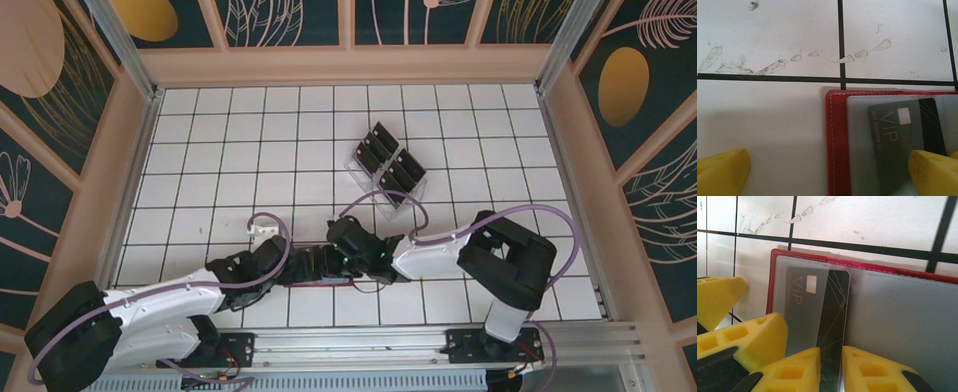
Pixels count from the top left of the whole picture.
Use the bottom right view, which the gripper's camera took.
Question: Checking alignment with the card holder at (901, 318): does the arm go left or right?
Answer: right

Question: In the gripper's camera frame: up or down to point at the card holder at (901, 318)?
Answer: up

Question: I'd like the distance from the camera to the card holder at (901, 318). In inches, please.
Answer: 2.9

